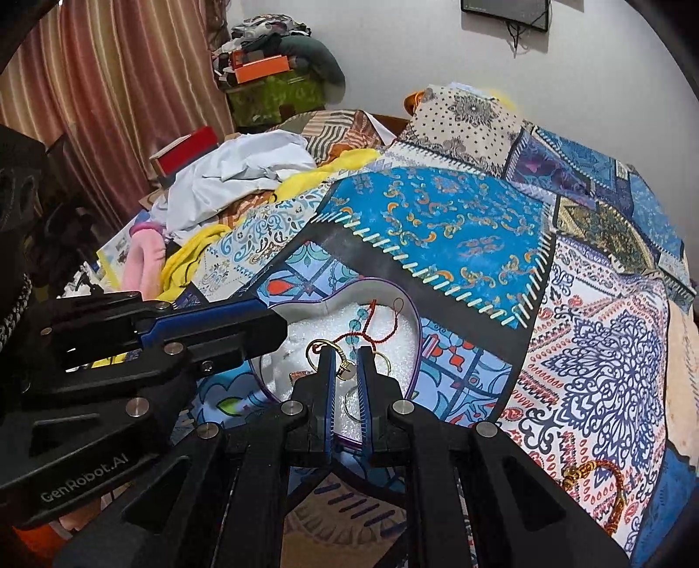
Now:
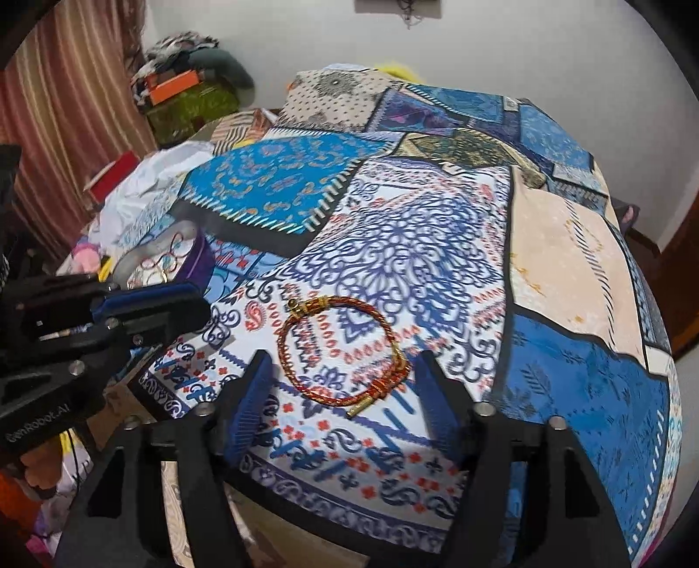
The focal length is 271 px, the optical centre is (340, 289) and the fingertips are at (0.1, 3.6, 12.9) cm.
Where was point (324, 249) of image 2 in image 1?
[589, 388]
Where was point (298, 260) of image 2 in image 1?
[569, 400]
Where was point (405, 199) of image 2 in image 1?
[611, 314]
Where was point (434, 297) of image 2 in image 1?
[641, 439]
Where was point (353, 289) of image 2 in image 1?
[606, 437]
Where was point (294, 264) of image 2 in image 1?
[568, 406]
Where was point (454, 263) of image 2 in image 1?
[649, 403]
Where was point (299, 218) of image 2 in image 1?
[508, 303]
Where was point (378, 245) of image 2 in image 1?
[622, 389]
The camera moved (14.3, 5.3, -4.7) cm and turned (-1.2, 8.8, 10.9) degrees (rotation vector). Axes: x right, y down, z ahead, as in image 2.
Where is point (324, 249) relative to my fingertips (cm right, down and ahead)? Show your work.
Same point in image 1: (589, 388)
Lens distortion: too large to triangulate
Depth ≈ 16.5 cm
Right of the camera = (x - centre x) · depth / focal length = (324 - 340) · 16.5 / 271 = -1.0 cm
Down from the camera = (y - centre y) · depth / focal length = (249 - 289) · 16.5 / 271 = -2.4 cm
From the fingertips = (right, down, depth) - fingertips = (-1.0, -2.4, 16.5) - (0.1, 3.6, 12.9) = (-1.1, -6.0, 3.6) cm
Would closing now pinch that exact spot? no
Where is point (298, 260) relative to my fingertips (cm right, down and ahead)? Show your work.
Same point in image 1: (569, 400)
Lens distortion: too large to triangulate
Depth ≈ 16.4 cm
Right of the camera = (x - centre x) · depth / focal length = (298 - 340) · 16.4 / 271 = -2.5 cm
Down from the camera = (y - centre y) · depth / focal length = (260 - 289) · 16.4 / 271 = -1.8 cm
From the fingertips = (right, down, depth) - fingertips = (-2.5, -1.8, 16.4) - (0.1, 3.6, 12.9) = (-2.6, -5.4, 3.5) cm
Would closing now pinch that exact spot? no
